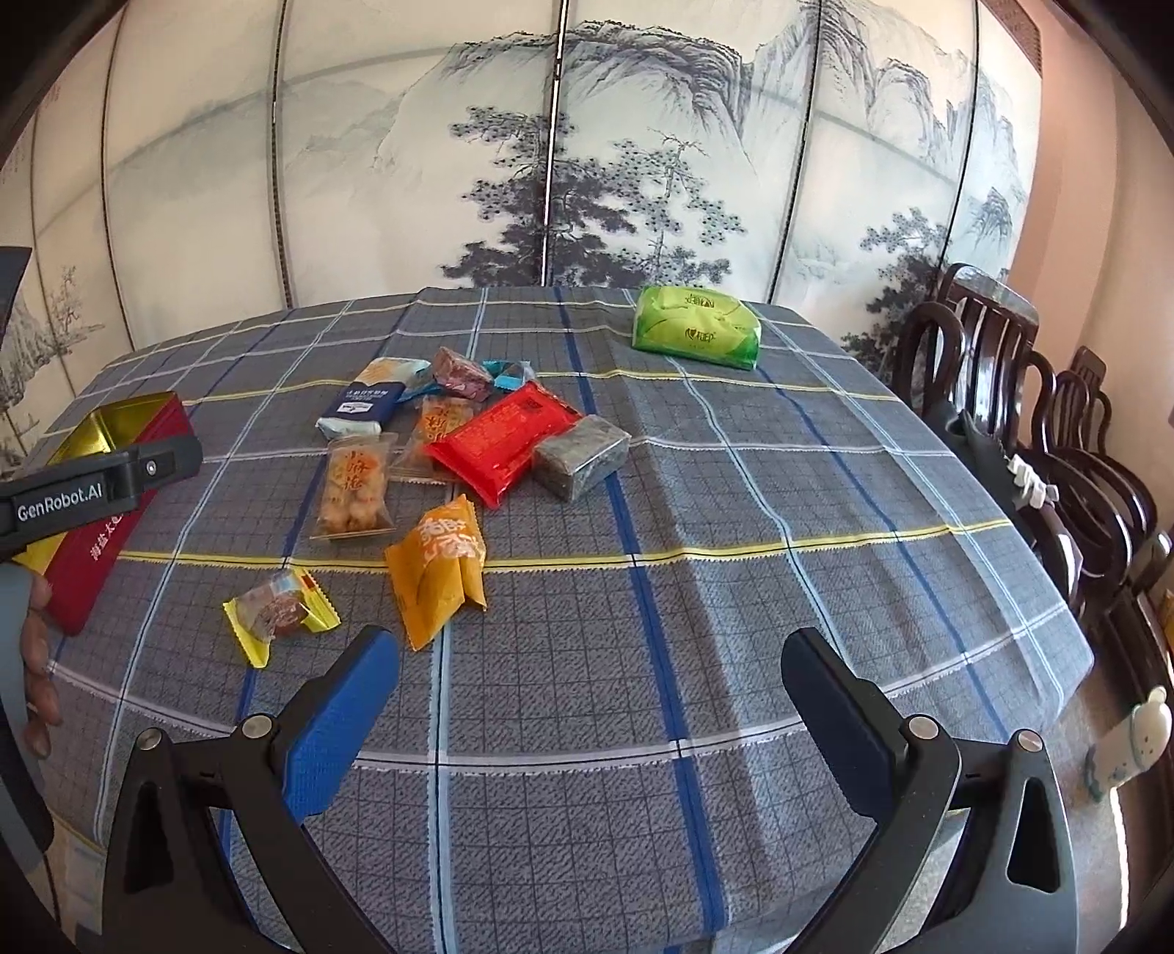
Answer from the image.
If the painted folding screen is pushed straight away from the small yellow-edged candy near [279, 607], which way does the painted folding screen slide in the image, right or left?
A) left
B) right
B
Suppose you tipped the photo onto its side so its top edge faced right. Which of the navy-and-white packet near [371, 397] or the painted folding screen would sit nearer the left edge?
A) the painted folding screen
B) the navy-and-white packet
B
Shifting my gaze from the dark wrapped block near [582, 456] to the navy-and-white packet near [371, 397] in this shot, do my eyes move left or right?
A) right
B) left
B
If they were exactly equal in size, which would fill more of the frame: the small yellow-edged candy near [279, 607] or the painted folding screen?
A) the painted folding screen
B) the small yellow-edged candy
B
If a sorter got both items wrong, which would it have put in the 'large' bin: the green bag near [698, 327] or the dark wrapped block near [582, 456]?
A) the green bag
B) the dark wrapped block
B
